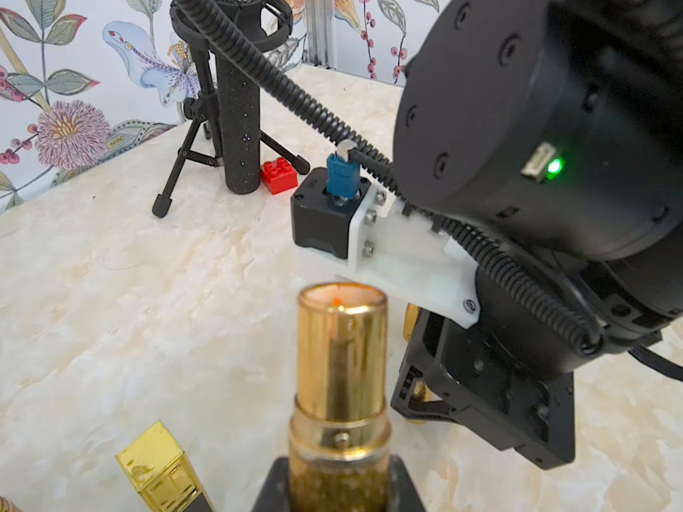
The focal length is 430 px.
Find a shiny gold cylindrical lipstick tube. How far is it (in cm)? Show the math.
Location: (339, 421)
Edge pixels: (289, 456), (388, 456)
Span in the image = 388 - 289 = 99 px
Physical span ≈ 1.8 cm
Depth = focal length * physical span / span in the image = 430 * 1.8 / 99 = 7.8 cm
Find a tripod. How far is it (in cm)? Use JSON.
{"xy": [199, 106], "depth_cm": 44.6}
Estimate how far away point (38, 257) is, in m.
0.413
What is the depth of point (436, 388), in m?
0.170
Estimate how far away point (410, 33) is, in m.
0.720
